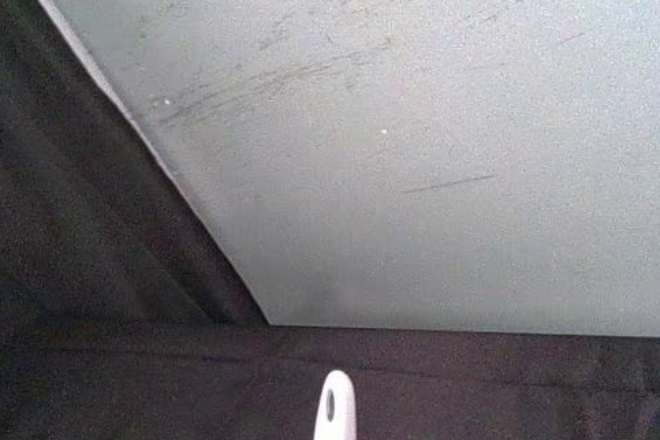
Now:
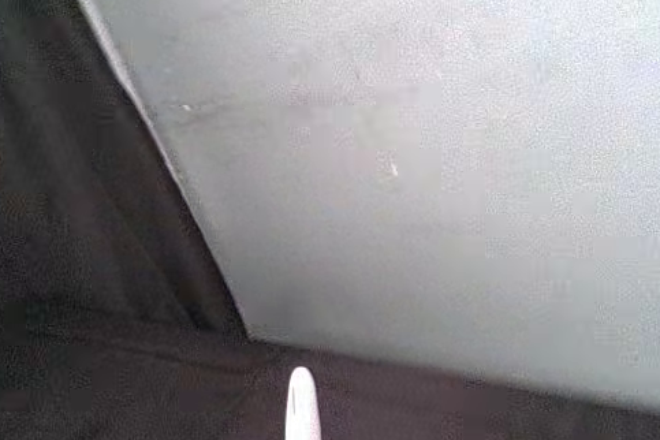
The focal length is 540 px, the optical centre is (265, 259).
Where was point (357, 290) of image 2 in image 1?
[369, 261]
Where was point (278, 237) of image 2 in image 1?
[281, 219]
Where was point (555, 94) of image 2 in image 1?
[538, 24]
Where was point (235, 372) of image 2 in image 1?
[242, 362]
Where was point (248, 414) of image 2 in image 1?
[257, 403]
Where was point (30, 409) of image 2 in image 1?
[50, 425]
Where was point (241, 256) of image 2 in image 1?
[249, 244]
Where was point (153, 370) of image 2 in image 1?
[163, 371]
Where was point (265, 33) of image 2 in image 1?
[231, 12]
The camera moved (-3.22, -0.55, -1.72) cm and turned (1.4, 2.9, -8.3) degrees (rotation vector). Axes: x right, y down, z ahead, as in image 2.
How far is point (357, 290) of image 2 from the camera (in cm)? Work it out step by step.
Match in image 1: (369, 261)
Lens distortion: small
With the camera's turn undone = (369, 261) rotated by (-1.4, -2.9, 8.3) degrees = (339, 287)
Parallax in x = 339 - 357 = -18 px
Pixels from centre = 339 - 265 = 74 px
Depth = (focal length * move right - pixels from centre * move ahead) / parallax = (540 * (-3.22) - 74 * (-1.72)) / (-18) = (-1738.8 - (-127.28)) / (-18) = -1611.52 / (-18) = 89.5 cm
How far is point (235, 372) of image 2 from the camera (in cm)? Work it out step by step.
Match in image 1: (242, 362)
Lens distortion: small
With the camera's turn undone = (242, 362) rotated by (-1.4, -2.9, 8.3) degrees = (199, 370)
Parallax in x = 199 - 235 = -36 px
Pixels from centre = 199 - 265 = -66 px
Depth = (focal length * move right - pixels from centre * move ahead) / parallax = (540 * (-3.22) - (-66) * (-1.72)) / (-36) = (-1738.8 - 113.52) / (-36) = -1852.32 / (-36) = 51.5 cm
